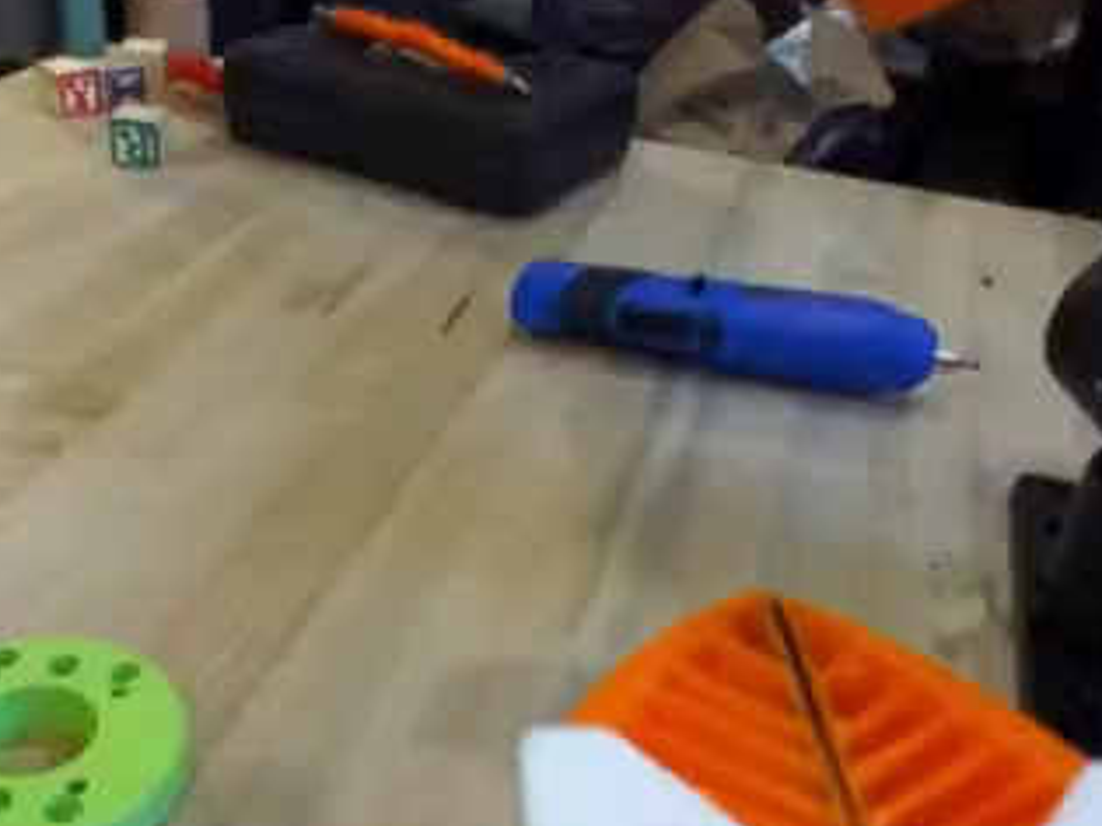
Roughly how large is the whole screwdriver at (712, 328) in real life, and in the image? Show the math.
Physical size ~ 20.4 cm
Edge pixels: (513, 303), (940, 357)
Apparent size = sqrt((940 - 513)**2 + (357 - 303)**2) = 430 px
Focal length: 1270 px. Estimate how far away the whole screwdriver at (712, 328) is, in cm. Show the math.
Depth = focal length * physical size / apparent size = 1270 * 20.4 / 430 = 60.3 cm
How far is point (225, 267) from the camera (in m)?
0.686
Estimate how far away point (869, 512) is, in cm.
54.0
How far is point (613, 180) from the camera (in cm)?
85.3
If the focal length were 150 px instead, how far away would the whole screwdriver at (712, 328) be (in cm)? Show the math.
Depth = focal length * physical size / apparent size = 150 * 20.4 / 430 = 7.1 cm
